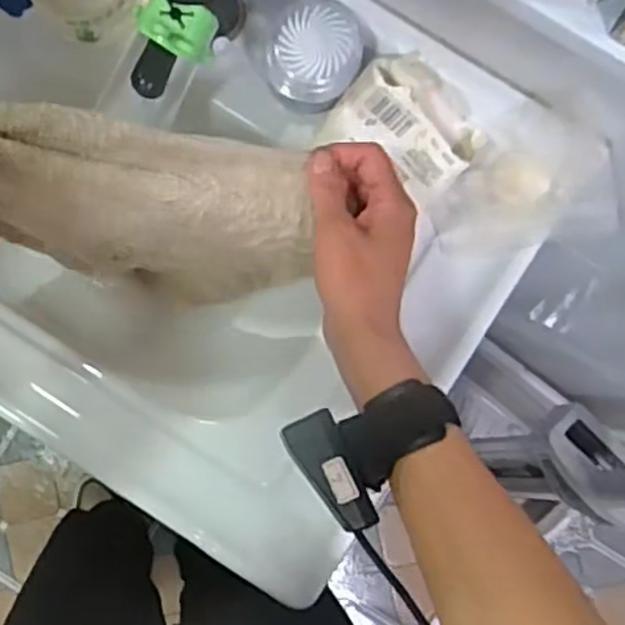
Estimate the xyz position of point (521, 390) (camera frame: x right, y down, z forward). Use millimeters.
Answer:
(321, 127, 1287)

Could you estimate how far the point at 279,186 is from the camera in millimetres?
482

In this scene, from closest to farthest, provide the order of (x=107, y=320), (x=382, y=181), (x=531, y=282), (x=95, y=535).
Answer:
(x=382, y=181) < (x=107, y=320) < (x=95, y=535) < (x=531, y=282)

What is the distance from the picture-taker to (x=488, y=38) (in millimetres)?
586

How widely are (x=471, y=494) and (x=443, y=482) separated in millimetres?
15

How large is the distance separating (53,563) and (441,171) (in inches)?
21.17

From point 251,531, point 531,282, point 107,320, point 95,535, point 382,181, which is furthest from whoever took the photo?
point 531,282

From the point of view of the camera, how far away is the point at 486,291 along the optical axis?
0.598m

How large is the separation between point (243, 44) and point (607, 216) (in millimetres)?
296

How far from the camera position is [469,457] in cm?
40.5

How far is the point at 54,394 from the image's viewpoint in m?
0.564

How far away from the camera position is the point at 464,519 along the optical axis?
1.274 feet

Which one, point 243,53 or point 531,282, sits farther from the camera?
point 531,282

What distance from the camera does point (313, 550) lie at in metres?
0.564

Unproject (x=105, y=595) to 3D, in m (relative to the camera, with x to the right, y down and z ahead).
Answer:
(-0.209, 0.286, 0.742)

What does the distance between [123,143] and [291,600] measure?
1.118 ft

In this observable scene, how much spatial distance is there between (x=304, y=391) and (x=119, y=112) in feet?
0.824

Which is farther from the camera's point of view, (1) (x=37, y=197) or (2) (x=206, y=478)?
(2) (x=206, y=478)

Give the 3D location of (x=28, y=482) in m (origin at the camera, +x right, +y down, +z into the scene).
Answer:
(-0.493, 0.297, 1.267)

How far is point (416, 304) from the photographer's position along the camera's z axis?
1.987 ft

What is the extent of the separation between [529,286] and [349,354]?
3.318ft

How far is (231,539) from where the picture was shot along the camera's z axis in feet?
1.837

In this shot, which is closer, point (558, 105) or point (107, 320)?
point (558, 105)
